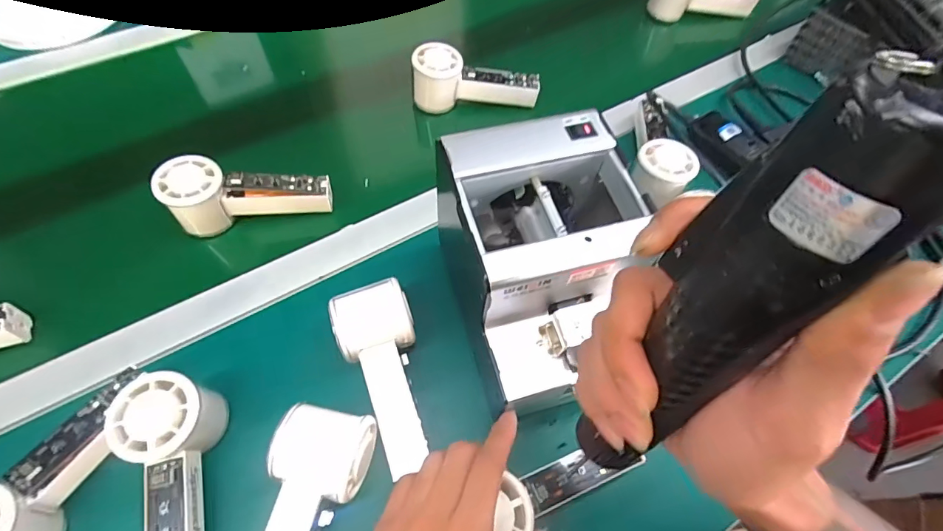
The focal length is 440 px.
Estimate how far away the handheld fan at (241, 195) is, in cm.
43.5
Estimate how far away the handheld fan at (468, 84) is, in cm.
53.2
